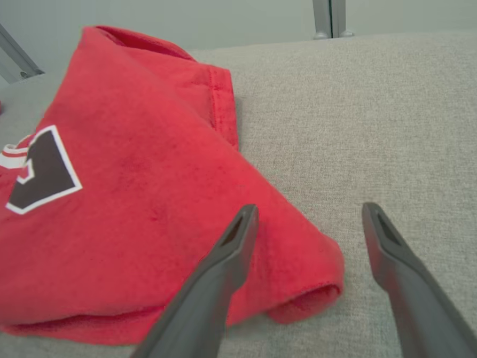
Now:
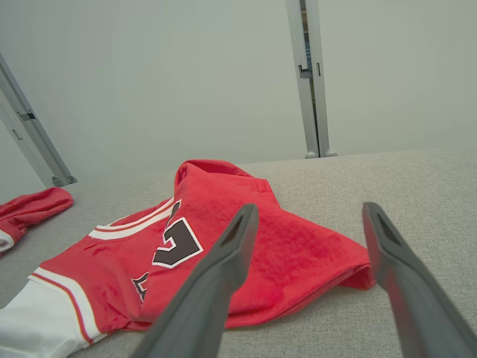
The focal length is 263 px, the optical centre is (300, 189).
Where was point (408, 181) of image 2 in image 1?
[465, 81]
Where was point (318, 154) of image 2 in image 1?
[330, 36]
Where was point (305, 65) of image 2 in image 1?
out of view
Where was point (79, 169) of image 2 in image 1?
[42, 58]
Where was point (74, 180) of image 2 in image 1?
[44, 75]
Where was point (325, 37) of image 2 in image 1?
out of view
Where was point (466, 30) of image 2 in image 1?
out of view
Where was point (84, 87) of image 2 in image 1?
out of view
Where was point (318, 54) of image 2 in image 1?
out of view
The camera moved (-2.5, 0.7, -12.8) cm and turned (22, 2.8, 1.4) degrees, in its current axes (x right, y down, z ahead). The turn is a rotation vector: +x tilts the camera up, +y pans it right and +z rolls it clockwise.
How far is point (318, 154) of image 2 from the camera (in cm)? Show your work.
In image 1: (330, 36)
Lens distortion: small
Without the rotation = (330, 36) rotated by (-22, -2.8, -1.4) degrees = (312, 151)
Disparity in x = 312 − 318 = -6 px, too small to triangulate
Depth ≈ 88.6 cm
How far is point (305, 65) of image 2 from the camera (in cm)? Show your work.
In image 1: out of view, so can't triangulate
Depth ≈ 74.9 cm
